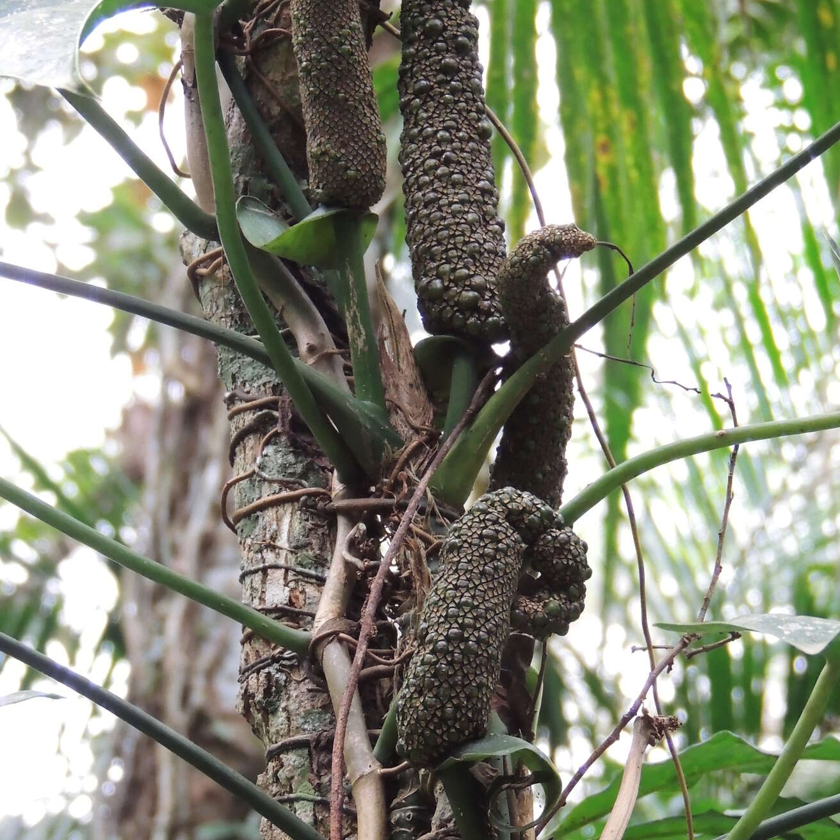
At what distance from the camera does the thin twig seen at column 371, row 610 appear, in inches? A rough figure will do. Roughly 27 in.
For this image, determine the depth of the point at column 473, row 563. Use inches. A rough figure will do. The point at column 473, row 563 sits about 25 in away.
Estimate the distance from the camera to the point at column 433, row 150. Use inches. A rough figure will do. 29 in from the camera.
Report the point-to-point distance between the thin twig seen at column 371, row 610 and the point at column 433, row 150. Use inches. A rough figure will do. roughly 8 in
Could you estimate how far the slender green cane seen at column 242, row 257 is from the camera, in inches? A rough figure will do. It's about 27 in away.
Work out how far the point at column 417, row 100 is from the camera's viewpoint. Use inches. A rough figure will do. I'd estimate 30 in.
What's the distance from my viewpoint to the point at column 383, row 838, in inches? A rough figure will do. It's 26 in away.
